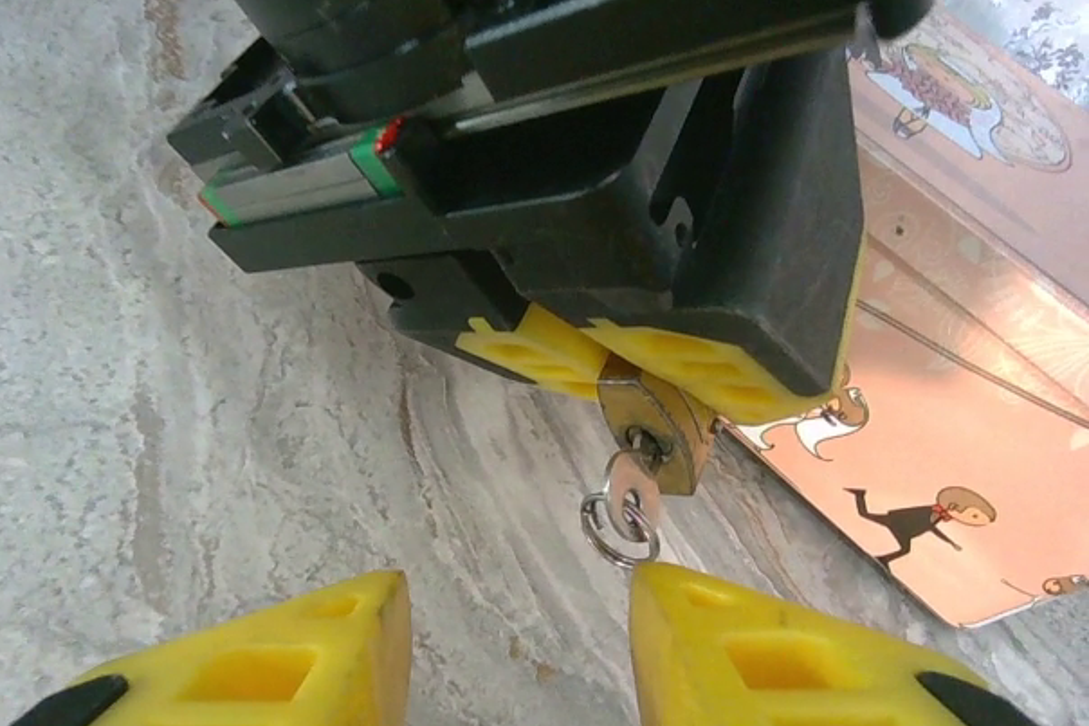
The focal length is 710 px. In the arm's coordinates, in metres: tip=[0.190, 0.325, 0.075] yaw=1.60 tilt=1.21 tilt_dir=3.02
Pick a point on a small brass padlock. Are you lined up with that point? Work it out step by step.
Small brass padlock: pixel (660, 429)
Spot straight below the gripper: (413, 708)
Offset right in the image ≈ 0.022 m
Offset up in the image ≈ 0.028 m
Image right, in the arm's axes = (cos(yaw), sin(yaw)) = (cos(1.60), sin(1.60)) = (-0.029, 1.000)
Image up, in the arm's axes = (-sin(yaw), cos(yaw)) = (-1.000, -0.029)
Move = offset right × image right + offset up × image up = 0.022 × (-0.029, 1.000) + 0.028 × (-1.000, -0.029) = (-0.029, 0.021) m
Target = tip + move = (0.190, 0.325) + (-0.029, 0.021) = (0.161, 0.346) m
Distance to move = √((-0.029)² + 0.021²) = 0.036 m
Lined up (within 0.02 m)? 0.036 ≥ 0.02, so no
